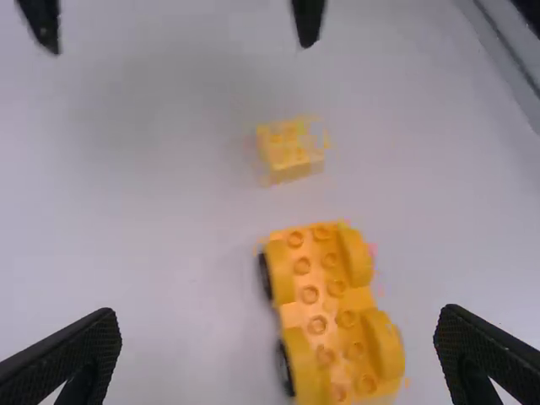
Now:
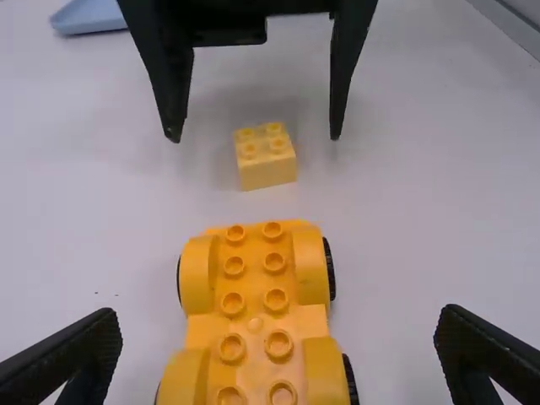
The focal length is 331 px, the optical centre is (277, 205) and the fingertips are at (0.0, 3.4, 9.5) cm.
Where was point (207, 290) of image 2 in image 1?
[291, 285]
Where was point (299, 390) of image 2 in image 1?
[366, 345]
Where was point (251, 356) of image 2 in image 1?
[330, 327]
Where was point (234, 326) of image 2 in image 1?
[313, 309]
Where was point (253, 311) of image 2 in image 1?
[324, 297]
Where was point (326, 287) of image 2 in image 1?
[370, 274]
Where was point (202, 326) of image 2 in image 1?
[292, 311]
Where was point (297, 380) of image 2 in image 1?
[362, 339]
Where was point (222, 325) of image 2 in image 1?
[305, 309]
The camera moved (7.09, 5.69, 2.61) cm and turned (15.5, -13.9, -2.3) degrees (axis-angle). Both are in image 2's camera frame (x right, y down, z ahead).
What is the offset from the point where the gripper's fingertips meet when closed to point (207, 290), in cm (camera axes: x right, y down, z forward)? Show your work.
Same point in image 1: (291, 285)
Lens distortion: small
With the camera's turn undone = (291, 285) rotated by (-15.5, 13.9, 2.3) degrees = (375, 398)
Parallax in x = 375 - 207 = 168 px
Pixels from centre = 375 - 277 = 98 px
Depth = (focal length * move right - pixels from centre * move ahead) / parallax = (331 * 7.09 - 98 * 2.61) / 168 = (2346.79 - 255.78) / 168 = 2091.01 / 168 = 12.4 cm
Right of the camera = (x - centre x) * depth / focal length = (207 - 277) * 12.4 / 331 = -2.6 cm
Down from the camera = (y - centre y) * depth / focal length = (290 - 205) * 12.4 / 331 = 3.2 cm
From the fingertips = (right, down, depth) - fingertips = (-2.6, 3.2, 12.4) - (0.0, 3.4, 9.5) = (-2.6, -0.2, 2.9) cm
Would closing now pinch that exact spot? no
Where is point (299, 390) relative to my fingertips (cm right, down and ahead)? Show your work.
Same point in image 1: (366, 345)
Lens distortion: small
With the camera's turn undone = (366, 345) rotated by (-15.5, 13.9, 2.3) degrees = (478, 501)
Parallax in x = 478 - 299 = 179 px
Pixels from centre = 478 - 277 = 201 px
Depth = (focal length * move right - pixels from centre * move ahead) / parallax = (331 * 7.09 - 201 * 2.61) / 179 = (2346.79 - 524.61) / 179 = 1822.18 / 179 = 10.2 cm
Right of the camera = (x - centre x) * depth / focal length = (299 - 277) * 10.2 / 331 = 0.7 cm
Down from the camera = (y - centre y) * depth / focal length = (390 - 205) * 10.2 / 331 = 5.7 cm
From the fingertips = (right, down, depth) - fingertips = (0.7, 5.7, 10.2) - (0.0, 3.4, 9.5) = (0.7, 2.3, 0.7) cm
Would closing now pinch that exact spot? no
